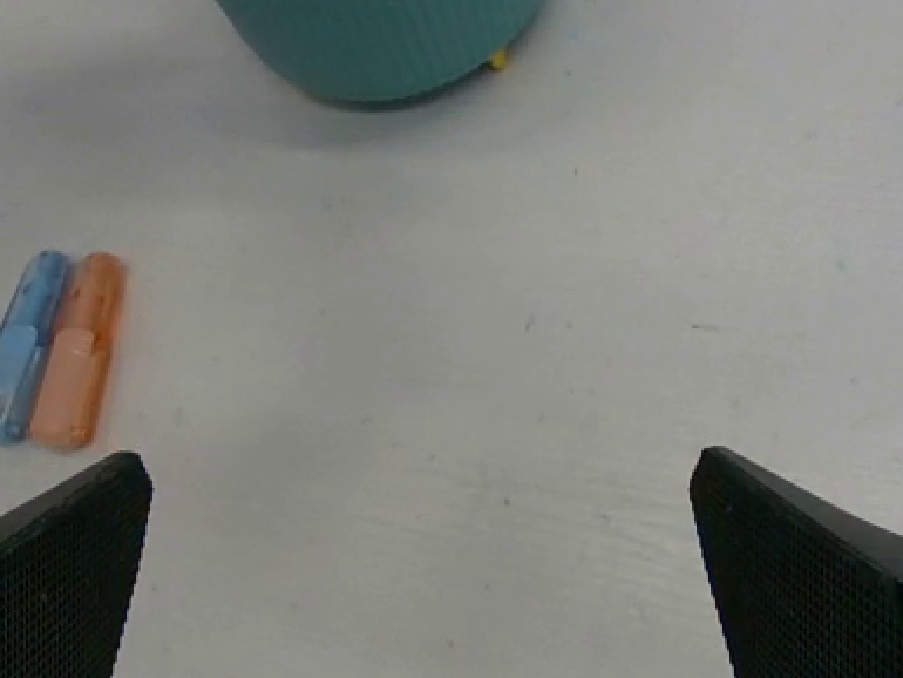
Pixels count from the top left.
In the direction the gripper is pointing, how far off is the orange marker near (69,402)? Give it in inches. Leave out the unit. 5.3
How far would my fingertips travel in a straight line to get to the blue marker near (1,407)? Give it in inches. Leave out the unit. 11.0
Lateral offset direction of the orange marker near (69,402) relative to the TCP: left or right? left
